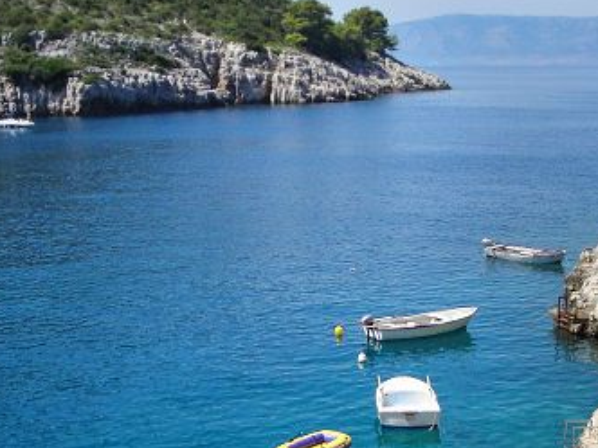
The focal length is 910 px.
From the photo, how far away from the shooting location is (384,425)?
33931mm

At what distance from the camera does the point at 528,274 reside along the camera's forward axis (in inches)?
2168

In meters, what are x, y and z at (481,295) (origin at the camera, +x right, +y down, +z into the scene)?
(10.35, 4.09, 50.85)

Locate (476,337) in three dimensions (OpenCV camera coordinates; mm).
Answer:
(8740, 5598, 44204)

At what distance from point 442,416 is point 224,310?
55.3 ft

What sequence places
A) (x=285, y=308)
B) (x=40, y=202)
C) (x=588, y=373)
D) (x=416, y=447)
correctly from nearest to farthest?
(x=416, y=447), (x=588, y=373), (x=285, y=308), (x=40, y=202)

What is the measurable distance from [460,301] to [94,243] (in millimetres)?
27093

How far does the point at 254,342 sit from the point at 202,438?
33.1 feet

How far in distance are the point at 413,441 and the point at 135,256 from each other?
105 feet

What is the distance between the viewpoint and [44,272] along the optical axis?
186ft

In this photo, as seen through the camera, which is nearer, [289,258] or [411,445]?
[411,445]

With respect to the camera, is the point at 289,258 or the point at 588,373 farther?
the point at 289,258

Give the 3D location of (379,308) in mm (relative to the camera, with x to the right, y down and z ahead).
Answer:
(4284, 4527, 48255)

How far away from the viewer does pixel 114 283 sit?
54.1 meters

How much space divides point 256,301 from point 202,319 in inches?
158

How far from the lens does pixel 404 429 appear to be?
1325 inches

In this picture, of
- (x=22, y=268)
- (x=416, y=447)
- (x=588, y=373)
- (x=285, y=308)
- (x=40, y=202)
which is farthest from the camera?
(x=40, y=202)

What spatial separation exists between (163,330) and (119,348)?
3130mm

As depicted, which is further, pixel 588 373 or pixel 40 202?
pixel 40 202

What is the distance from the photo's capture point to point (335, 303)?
162ft

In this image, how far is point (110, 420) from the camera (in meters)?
35.4

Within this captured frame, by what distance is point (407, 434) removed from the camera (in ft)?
110

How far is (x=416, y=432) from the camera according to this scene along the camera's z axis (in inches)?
1318
